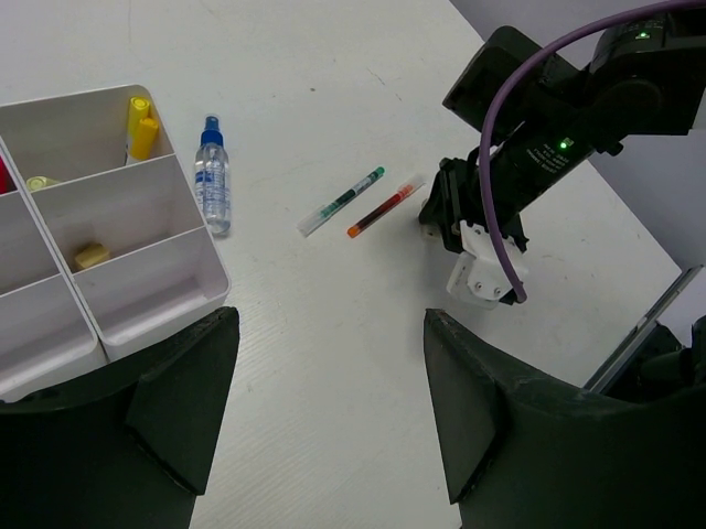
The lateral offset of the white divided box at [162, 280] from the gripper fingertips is 15 centimeters to the left.
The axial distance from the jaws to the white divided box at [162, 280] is 13 centimeters.
